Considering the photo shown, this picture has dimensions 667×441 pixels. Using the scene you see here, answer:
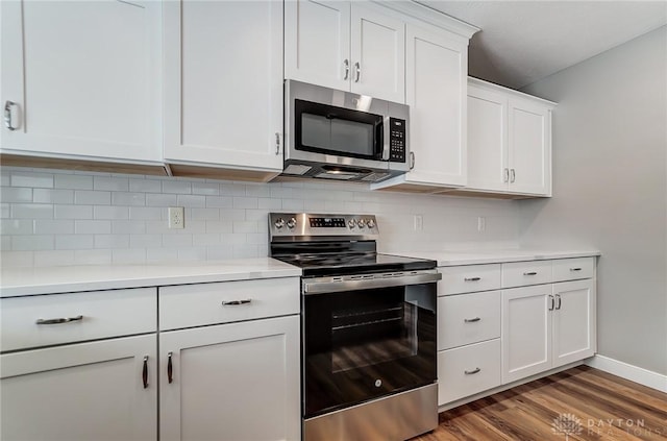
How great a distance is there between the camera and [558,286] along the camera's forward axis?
2371 mm

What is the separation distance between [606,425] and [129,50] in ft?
10.0

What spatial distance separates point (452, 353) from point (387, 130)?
135 centimetres

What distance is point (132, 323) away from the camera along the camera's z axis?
117 cm

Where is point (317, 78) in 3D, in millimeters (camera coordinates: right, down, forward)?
(-85, -746, 1700)

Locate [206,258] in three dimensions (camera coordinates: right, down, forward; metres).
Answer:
(-0.72, 0.21, 1.84)

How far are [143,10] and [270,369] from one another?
1631 mm

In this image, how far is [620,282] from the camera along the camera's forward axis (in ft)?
7.97

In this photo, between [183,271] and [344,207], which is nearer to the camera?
[183,271]

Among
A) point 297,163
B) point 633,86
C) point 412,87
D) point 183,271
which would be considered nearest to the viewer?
point 183,271

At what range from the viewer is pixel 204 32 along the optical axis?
1.47 metres

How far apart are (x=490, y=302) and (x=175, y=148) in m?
1.98

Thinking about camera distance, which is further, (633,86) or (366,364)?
(633,86)

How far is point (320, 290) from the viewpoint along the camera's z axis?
142 cm

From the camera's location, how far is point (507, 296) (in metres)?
2.11

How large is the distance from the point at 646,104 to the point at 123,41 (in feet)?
10.6

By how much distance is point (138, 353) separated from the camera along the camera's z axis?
3.86 ft

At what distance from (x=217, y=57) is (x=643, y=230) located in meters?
2.98

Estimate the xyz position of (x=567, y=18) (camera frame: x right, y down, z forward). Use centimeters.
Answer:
(152, -131, 210)

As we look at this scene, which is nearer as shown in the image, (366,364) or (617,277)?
(366,364)

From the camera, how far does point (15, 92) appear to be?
1197 millimetres

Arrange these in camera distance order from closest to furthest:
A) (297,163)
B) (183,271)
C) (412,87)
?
(183,271)
(297,163)
(412,87)

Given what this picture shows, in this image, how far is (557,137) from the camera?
9.32 ft
